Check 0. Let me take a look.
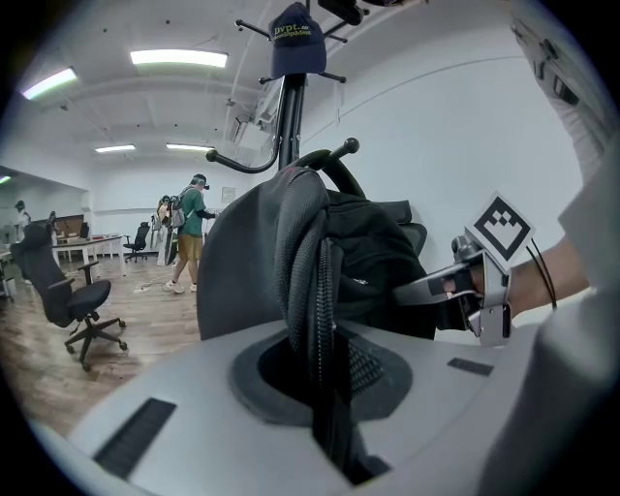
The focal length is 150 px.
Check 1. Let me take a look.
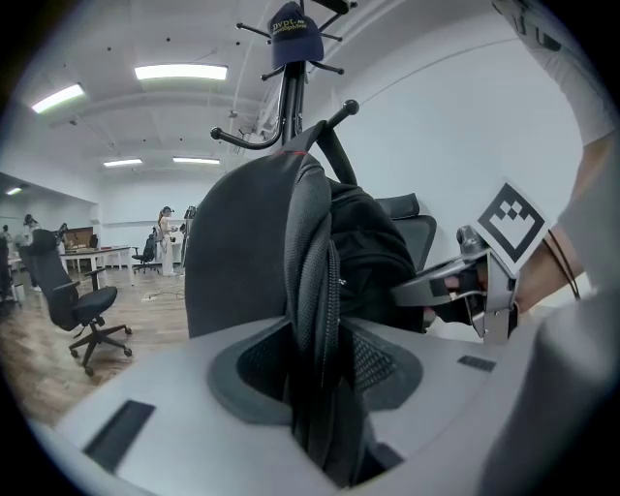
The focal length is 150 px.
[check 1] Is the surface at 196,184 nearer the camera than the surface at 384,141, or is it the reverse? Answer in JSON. {"value": "surface at 384,141"}
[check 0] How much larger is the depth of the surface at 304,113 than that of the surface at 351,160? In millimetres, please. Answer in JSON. {"value_mm": 552}
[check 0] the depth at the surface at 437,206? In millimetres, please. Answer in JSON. {"value_mm": 693}
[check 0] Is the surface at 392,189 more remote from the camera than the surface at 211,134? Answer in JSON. {"value": false}
